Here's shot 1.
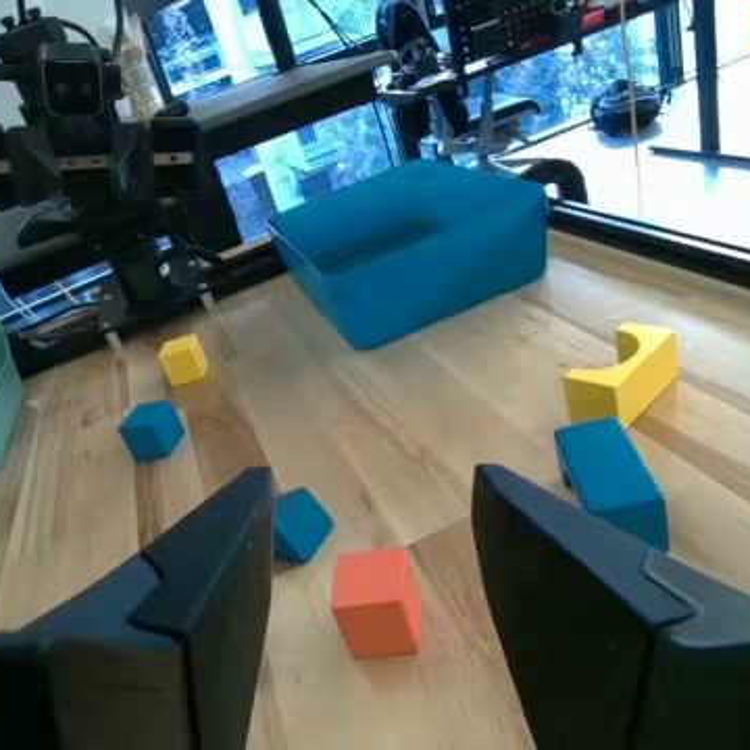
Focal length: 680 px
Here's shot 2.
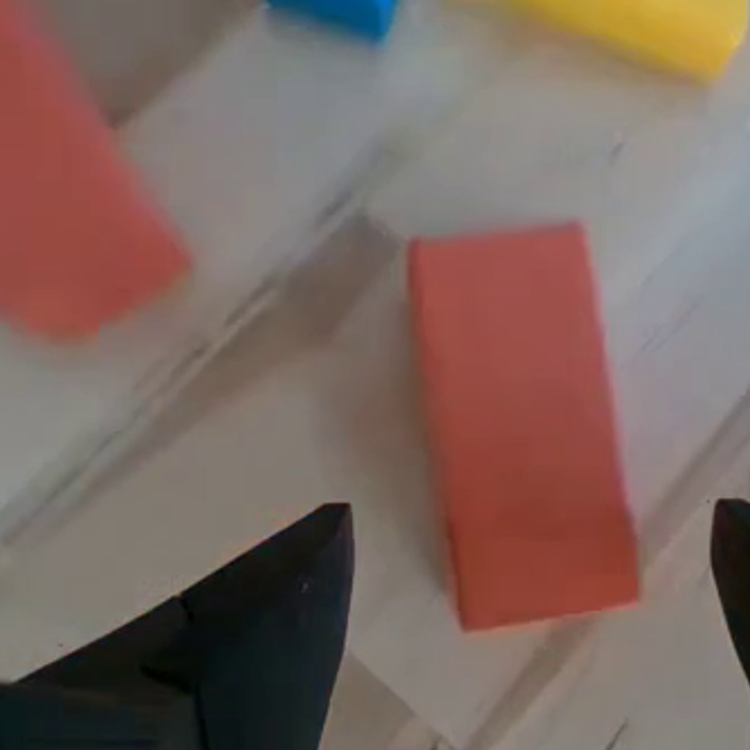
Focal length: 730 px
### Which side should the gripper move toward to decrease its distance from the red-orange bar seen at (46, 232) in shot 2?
left

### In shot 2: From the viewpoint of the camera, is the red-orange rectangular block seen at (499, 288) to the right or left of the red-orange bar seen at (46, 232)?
right

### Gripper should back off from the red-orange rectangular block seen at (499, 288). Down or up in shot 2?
down

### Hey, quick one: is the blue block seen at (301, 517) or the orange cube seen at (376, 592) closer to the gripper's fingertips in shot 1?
orange cube

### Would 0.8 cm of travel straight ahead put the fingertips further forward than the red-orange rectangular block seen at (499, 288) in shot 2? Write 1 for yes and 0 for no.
0

